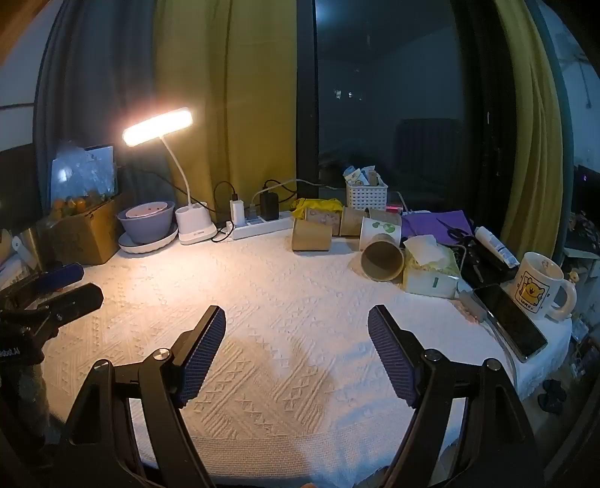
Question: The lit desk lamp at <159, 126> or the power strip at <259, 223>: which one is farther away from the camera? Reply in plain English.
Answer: I think the power strip.

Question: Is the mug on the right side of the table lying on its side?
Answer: No, the mug is standing upright.

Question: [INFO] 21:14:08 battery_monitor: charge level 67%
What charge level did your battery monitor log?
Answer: 67%

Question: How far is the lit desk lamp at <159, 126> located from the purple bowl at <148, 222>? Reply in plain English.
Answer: About 228 mm.

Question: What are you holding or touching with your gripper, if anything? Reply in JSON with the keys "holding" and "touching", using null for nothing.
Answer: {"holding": null, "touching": null}

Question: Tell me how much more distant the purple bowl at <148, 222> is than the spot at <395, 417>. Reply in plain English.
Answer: The gap is 302 mm.

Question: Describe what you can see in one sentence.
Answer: A table covered with a white textured cloth stands by a curtained window, with a lit lamp, a bowl, cardboard tubes, a phone and a mug arranged around its edges.

